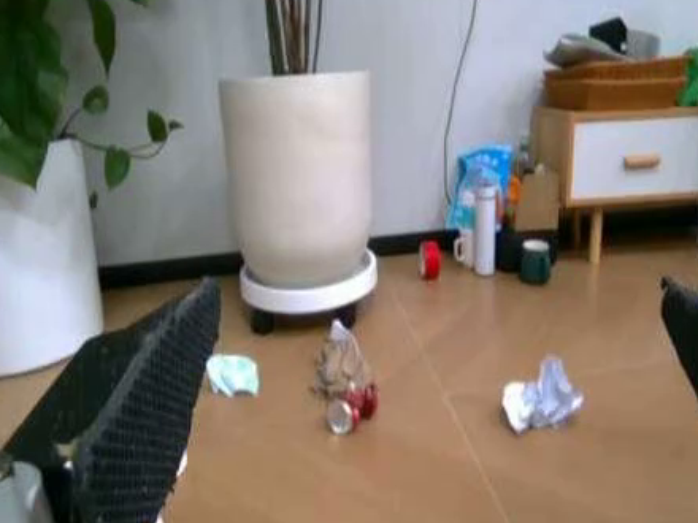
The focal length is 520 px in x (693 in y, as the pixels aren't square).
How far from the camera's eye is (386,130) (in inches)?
72.72

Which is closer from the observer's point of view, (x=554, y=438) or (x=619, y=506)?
(x=619, y=506)

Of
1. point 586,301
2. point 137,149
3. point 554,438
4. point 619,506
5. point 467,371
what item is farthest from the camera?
point 137,149

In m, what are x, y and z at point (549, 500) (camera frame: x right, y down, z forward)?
(0.336, 0.300, 0.819)

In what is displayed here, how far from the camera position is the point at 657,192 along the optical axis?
1.64 meters

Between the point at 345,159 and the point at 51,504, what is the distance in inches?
50.46

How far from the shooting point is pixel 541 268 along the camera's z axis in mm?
1560

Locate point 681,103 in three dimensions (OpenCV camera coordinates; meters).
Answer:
(1.135, -0.405, 1.668)

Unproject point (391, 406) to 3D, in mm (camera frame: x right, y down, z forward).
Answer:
(92, 235, 1091)

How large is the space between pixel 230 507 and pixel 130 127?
121.7 cm

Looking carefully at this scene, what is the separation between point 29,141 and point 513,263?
1370mm

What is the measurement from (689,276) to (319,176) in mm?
1224

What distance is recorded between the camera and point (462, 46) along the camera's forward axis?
1.82 metres

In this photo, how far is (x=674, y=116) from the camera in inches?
63.00

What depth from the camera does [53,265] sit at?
1.34 meters

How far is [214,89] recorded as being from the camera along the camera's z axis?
5.792ft

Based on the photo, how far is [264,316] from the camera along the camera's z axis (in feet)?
4.71

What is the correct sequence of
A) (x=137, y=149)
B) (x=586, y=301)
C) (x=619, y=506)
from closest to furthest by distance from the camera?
(x=619, y=506) → (x=586, y=301) → (x=137, y=149)

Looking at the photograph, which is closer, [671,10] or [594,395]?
[594,395]

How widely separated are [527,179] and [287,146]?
2.654ft

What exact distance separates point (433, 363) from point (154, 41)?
120.7 cm

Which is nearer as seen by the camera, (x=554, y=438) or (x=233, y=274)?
(x=554, y=438)

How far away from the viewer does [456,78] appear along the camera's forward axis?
1.84 m
